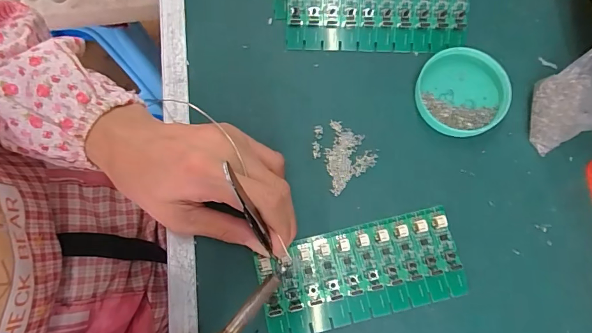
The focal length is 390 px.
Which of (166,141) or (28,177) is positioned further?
(28,177)

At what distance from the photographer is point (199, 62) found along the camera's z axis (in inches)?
12.38

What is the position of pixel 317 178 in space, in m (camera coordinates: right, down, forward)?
(0.016, 0.009, 0.287)

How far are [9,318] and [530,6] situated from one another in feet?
1.488

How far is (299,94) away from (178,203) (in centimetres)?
12.9

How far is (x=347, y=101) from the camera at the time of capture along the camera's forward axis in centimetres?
30.4

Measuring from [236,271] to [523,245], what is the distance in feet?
0.671

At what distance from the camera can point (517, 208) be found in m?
0.279

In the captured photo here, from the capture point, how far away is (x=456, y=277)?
10.45 inches

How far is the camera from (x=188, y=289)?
26.4 cm

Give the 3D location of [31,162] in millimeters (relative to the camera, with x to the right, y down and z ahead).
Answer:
(-224, -3, 333)

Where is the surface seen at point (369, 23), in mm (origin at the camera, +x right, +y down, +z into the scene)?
(58, -111, 311)

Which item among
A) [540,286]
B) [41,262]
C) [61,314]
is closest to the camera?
[540,286]

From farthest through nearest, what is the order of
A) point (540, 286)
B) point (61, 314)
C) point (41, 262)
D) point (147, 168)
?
point (61, 314) → point (41, 262) → point (540, 286) → point (147, 168)

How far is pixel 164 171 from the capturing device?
0.727ft

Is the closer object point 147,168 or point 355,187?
point 147,168

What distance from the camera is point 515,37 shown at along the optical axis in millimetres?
314

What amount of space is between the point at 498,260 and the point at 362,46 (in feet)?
0.624

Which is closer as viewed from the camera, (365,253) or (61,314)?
(365,253)

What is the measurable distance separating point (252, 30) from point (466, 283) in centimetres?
25.1

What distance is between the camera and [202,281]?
0.879ft

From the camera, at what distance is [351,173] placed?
0.942ft

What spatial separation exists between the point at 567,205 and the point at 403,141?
4.96 inches
